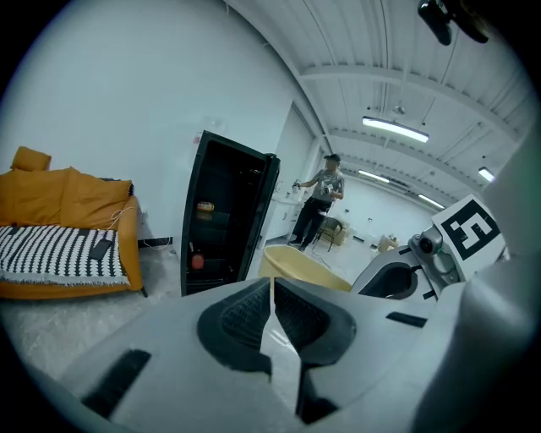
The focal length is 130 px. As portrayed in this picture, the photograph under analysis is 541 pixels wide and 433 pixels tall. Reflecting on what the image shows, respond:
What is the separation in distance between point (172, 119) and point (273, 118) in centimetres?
127.5

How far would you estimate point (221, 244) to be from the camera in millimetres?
924

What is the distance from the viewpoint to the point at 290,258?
0.270 metres

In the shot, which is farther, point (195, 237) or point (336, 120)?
point (336, 120)

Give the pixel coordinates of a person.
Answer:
(320, 204)

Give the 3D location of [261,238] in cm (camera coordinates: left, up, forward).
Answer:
(12.5, -31.4, 174.0)

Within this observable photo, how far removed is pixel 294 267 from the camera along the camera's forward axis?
26.1 cm

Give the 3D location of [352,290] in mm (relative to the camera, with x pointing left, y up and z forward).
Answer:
(-100, -91, 127)

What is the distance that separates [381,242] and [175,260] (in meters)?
5.637

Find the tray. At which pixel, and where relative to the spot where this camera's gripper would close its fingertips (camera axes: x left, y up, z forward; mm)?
(300, 266), offset (-55, -54, 146)

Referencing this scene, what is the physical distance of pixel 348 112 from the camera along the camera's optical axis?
1850 mm

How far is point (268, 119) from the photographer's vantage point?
4.809 ft

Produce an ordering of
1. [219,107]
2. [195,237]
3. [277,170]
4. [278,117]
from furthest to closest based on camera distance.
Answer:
[278,117] → [219,107] → [195,237] → [277,170]

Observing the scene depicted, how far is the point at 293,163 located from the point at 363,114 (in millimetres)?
1730

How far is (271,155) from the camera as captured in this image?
626mm

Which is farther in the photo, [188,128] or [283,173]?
[283,173]

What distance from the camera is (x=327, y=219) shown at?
9.304 feet

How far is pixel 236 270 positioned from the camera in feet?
2.726

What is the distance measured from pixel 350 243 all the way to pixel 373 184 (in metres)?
2.469
